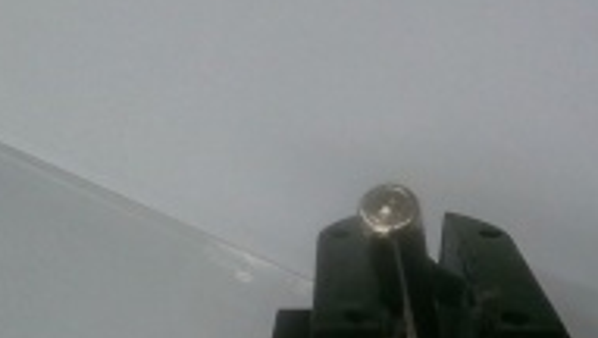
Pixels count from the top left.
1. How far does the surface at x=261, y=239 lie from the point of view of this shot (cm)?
15.6 centimetres
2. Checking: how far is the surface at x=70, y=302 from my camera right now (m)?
0.159 metres
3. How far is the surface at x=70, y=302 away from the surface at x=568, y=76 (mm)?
129 millimetres
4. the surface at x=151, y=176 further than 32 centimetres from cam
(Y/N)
N
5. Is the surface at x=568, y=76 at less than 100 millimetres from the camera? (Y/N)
N
